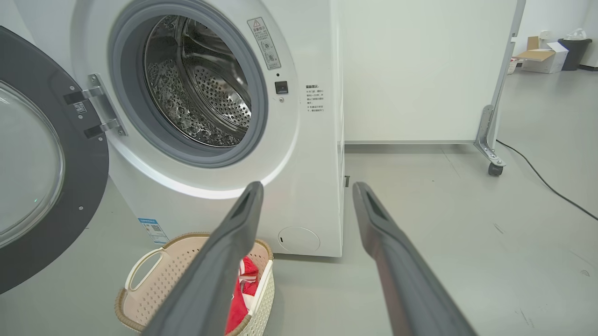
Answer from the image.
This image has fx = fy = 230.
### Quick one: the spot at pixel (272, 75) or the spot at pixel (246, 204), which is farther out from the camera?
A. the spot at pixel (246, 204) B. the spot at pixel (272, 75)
B.

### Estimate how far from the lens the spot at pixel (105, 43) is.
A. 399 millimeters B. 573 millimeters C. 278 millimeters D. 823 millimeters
A.

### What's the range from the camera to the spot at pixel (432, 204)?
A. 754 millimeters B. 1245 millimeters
A.

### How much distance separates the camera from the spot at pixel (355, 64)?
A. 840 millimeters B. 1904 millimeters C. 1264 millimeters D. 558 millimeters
A.

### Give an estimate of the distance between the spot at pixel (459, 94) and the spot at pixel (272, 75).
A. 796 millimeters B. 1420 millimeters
A.

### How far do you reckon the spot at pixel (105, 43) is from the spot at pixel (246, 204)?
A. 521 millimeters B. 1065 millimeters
A.

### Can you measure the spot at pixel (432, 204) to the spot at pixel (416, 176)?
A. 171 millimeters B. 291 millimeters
A.

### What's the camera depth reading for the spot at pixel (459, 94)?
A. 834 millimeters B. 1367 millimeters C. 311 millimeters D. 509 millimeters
A.

